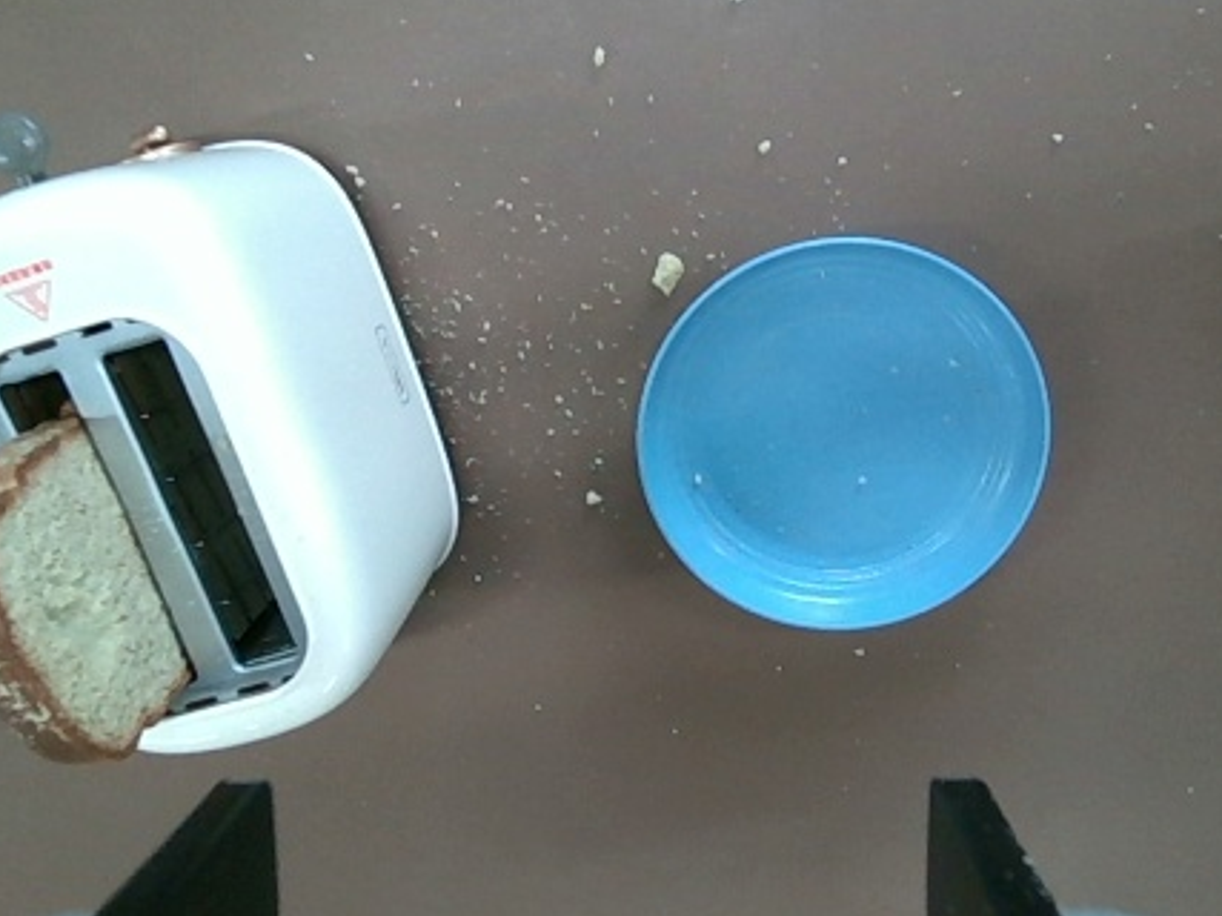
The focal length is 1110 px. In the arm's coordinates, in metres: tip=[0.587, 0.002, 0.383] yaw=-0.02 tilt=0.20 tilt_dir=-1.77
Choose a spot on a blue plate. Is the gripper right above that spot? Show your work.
Blue plate: at (842, 445)
Where the gripper would land: (682, 283)
Gap right in the image ≈ 0.078 m
Gap up in the image ≈ -0.080 m
Image right, in the arm's axes = (cos(yaw), sin(yaw)) = (cos(-0.02), sin(-0.02)) = (1.000, -0.020)
Image up, in the arm's axes = (-sin(yaw), cos(yaw)) = (0.020, 1.000)
Move = gap right * image right + gap up * image up = 0.078 * (1.000, -0.020) + (-0.080) * (0.020, 1.000) = (0.076, -0.082) m
Target = tip + move = (0.587, 0.002) + (0.076, -0.082) = (0.663, -0.080) m
Length of the move = sqrt(0.076^2 + (-0.082)^2) = 0.112 m
Lined up (within 0.02 m)? 0.112 >= 0.02, so no
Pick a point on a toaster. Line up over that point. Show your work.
Toaster: at (187, 299)
Where the gripper would land: (682, 283)
Gap right in the image ≈ -0.166 m
Gap up in the image ≈ 0.030 m
Image right, in the arm's axes = (cos(yaw), sin(yaw)) = (cos(-0.02), sin(-0.02)) = (1.000, -0.020)
Image up, in the arm's axes = (-sin(yaw), cos(yaw)) = (0.020, 1.000)
Move = gap right * image right + gap up * image up = -0.166 * (1.000, -0.020) + 0.030 * (0.020, 1.000) = (-0.165, 0.033) m
Target = tip + move = (0.587, 0.002) + (-0.165, 0.033) = (0.422, 0.035) m
Length of the move = sqrt((-0.165)^2 + 0.033^2) = 0.168 m
Lined up already (within 0.02 m)? 0.168 >= 0.02, so no
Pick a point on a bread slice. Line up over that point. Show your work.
Bread slice: at (67, 636)
Where the gripper would land: (682, 283)
Gap right in the image ≈ -0.197 m
Gap up in the image ≈ -0.071 m
Image right, in the arm's axes = (cos(yaw), sin(yaw)) = (cos(-0.02), sin(-0.02)) = (1.000, -0.020)
Image up, in the arm's axes = (-sin(yaw), cos(yaw)) = (0.020, 1.000)
Move = gap right * image right + gap up * image up = -0.197 * (1.000, -0.020) + (-0.071) * (0.020, 1.000) = (-0.198, -0.067) m
Target = tip + move = (0.587, 0.002) + (-0.198, -0.067) = (0.389, -0.065) m
Length of the move = sqrt((-0.198)^2 + (-0.067)^2) = 0.209 m
Lined up already (within 0.02 m)? 0.209 >= 0.02, so no
